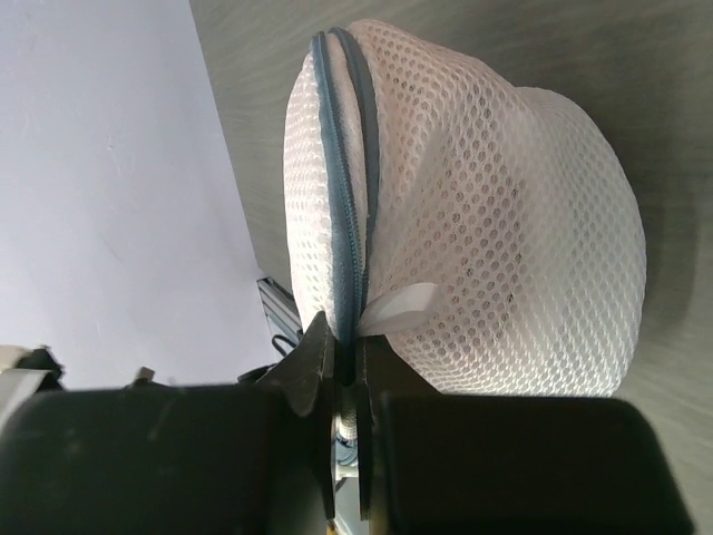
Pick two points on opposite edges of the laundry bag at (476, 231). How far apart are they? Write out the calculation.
True size ~ 13.2 cm
Endpoints: (284, 157), (643, 296)
Apparent size = sqrt((643 - 284)**2 + (296 - 157)**2) = 385 px
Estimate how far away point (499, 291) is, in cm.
13.6
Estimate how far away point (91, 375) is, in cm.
73.5
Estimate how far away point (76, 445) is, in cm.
3.2
